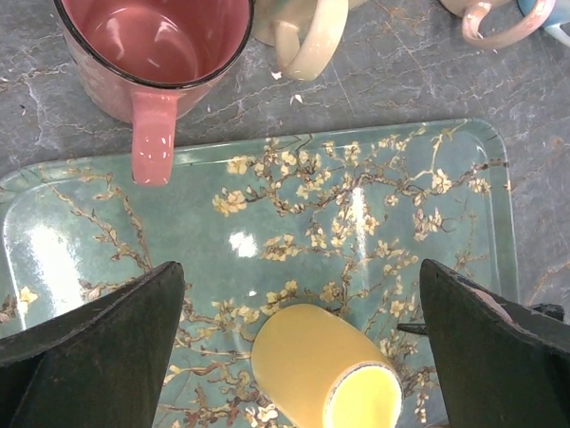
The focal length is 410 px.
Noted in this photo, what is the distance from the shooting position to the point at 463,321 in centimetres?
10.4

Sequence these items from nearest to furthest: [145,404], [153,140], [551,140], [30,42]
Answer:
1. [145,404]
2. [153,140]
3. [30,42]
4. [551,140]

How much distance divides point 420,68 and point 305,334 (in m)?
0.270

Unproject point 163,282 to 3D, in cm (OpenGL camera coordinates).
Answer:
(-3.8, -2.1, -12.9)

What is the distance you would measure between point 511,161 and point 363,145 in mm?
197

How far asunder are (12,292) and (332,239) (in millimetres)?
229

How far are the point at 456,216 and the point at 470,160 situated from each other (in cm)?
6.0

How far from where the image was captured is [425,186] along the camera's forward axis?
0.384 meters

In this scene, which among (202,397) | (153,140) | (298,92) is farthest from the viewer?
(298,92)

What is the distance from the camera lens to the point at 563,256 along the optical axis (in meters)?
0.476

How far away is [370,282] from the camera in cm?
36.2

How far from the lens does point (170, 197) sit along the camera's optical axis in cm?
29.7

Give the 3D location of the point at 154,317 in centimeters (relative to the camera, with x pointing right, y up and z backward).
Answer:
(-3.8, -3.0, -12.0)

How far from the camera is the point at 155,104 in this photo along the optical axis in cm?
19.2

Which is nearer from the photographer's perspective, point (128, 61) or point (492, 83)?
point (128, 61)

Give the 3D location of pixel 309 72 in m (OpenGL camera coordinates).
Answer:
(0.014, 0.078, -0.227)

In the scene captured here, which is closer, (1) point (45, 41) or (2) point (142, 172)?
(2) point (142, 172)

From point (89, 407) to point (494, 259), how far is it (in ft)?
1.408

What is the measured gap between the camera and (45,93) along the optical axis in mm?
271

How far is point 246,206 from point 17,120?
0.518 ft

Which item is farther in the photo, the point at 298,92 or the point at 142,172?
the point at 298,92

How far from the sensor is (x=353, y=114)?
0.358 metres

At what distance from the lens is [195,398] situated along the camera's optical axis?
12.09 inches
